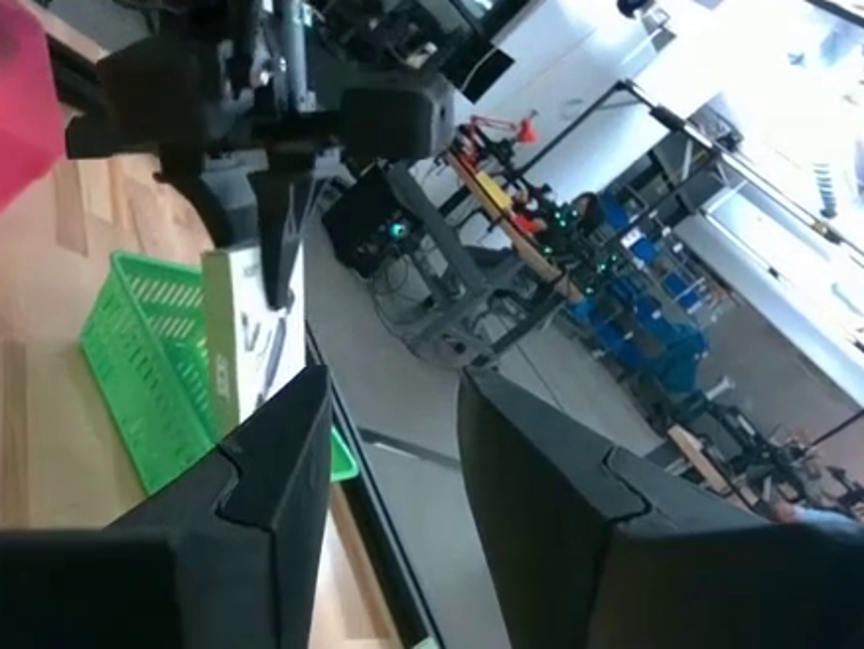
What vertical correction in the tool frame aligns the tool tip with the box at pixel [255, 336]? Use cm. 8 cm down
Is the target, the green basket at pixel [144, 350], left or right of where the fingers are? Left
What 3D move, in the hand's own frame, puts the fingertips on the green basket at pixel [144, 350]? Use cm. 11 cm to the left, 9 cm down, 20 cm forward
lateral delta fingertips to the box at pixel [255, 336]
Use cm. 5 cm to the left
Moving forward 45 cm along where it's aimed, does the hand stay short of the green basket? No
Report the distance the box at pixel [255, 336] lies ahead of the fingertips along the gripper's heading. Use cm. 19 cm
